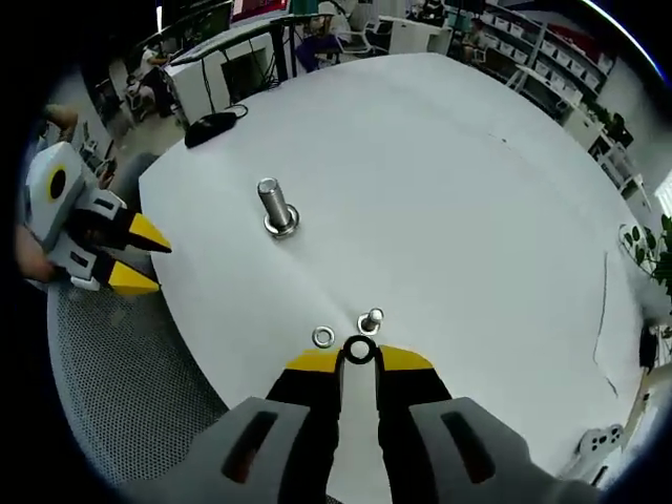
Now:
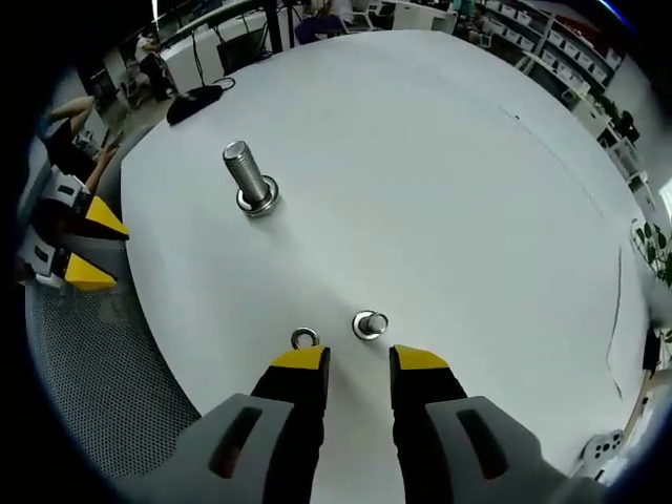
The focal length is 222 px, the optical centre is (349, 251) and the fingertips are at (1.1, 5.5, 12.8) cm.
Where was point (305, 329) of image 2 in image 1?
[321, 328]
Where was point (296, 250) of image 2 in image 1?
[314, 265]
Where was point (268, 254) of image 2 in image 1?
[290, 269]
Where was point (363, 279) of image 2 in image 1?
[367, 288]
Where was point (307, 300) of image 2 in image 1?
[322, 305]
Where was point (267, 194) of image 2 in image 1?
[290, 220]
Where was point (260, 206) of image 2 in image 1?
[284, 230]
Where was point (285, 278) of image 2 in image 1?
[305, 288]
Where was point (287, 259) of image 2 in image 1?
[306, 273]
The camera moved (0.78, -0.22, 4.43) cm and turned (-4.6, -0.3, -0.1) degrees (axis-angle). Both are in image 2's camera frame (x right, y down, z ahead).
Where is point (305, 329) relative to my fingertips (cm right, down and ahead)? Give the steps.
Same point in image 1: (321, 328)
Lens distortion: small
Corrected for the turn = (321, 328) rotated by (4.6, 0.3, 0.1) degrees = (323, 308)
Shift in y = 308 - 329 = -21 px
Pixels from centre = 308 - 251 = 57 px
Depth = (focal length · move down - pixels from centre · move ahead) / shift = (222 · (-0.22) - 57 · 4.43) / (-21) = (-48.84 - 252.51) / (-21) = -301.35 / (-21) = 14.4 cm
Right of the camera ≈ -3.0 cm
Down from the camera ≈ 5.4 cm
Offset = (right, down, depth) - fingertips = (-3.0, 5.4, 14.4) - (1.1, 5.5, 12.8) = (-4.1, -0.1, 1.6) cm
Would closing now pinch that exact spot? no
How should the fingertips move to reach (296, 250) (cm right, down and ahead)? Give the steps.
Same point in image 1: (314, 265)
Lens distortion: small
Corrected for the turn = (314, 265) rotated by (4.6, 0.3, 0.1) degrees = (315, 247)
Shift in x = 315 - 296 = 19 px
Pixels from centre = 315 - 349 = -34 px
Depth = (focal length · move right - pixels from centre · move ahead) / shift = (222 · 0.78 - (-34) · 4.43) / 19 = (173.16 - (-150.62)) / 19 = 323.78 / 19 = 17.0 cm
Right of the camera = (x - centre x) · depth / focal length = (296 - 349) · 17.0 / 222 = -4.1 cm
Down from the camera = (y - centre y) · depth / focal length = (250 - 251) · 17.0 / 222 = -0.1 cm
Offset = (right, down, depth) - fingertips = (-4.1, -0.1, 17.0) - (1.1, 5.5, 12.8) = (-5.2, -5.6, 4.2) cm
Would closing now pinch that exact spot? no
